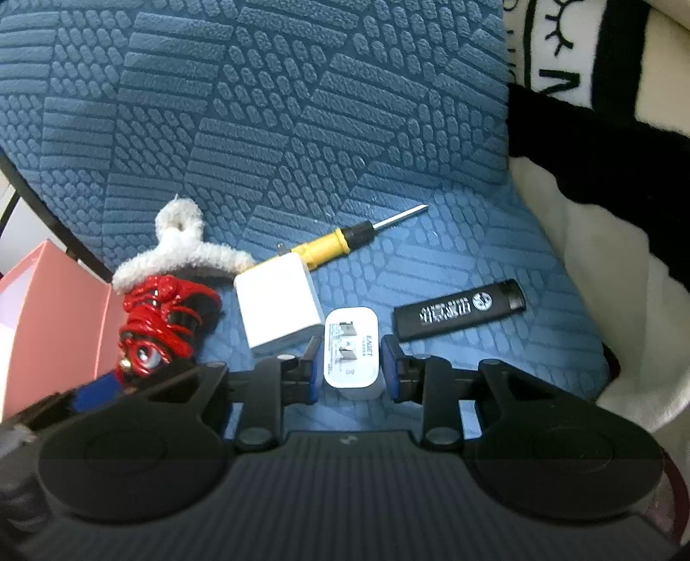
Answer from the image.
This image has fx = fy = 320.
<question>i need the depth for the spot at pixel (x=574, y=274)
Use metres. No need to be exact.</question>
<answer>approx. 0.18 metres</answer>
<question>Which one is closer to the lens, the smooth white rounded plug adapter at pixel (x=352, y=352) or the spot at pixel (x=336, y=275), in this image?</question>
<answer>the smooth white rounded plug adapter at pixel (x=352, y=352)</answer>
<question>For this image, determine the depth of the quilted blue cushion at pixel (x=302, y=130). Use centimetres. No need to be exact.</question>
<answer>approx. 19 centimetres</answer>
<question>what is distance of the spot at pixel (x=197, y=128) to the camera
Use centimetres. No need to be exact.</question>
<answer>approx. 17 centimetres</answer>
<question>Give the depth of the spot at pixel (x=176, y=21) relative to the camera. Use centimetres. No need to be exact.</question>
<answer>approx. 12 centimetres</answer>
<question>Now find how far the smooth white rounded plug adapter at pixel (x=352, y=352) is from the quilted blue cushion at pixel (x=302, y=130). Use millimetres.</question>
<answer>approx. 138 millimetres</answer>
